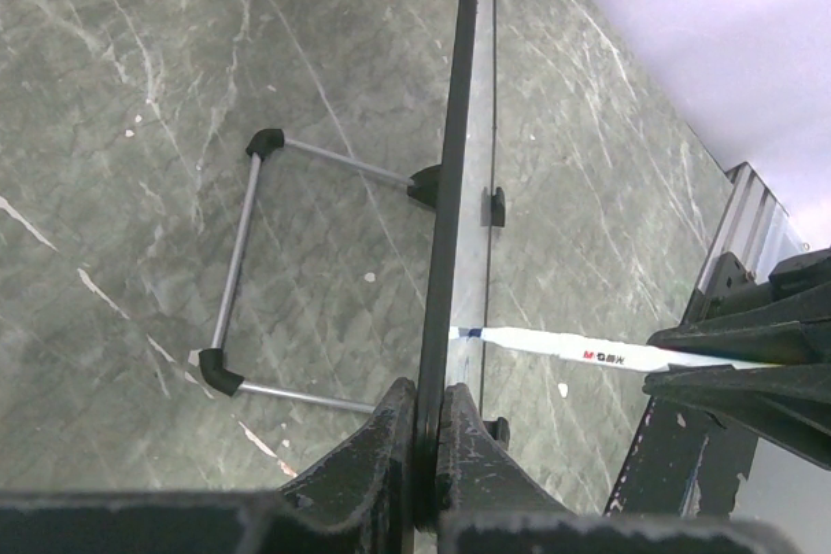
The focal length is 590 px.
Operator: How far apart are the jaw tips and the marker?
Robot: 8.2 centimetres.
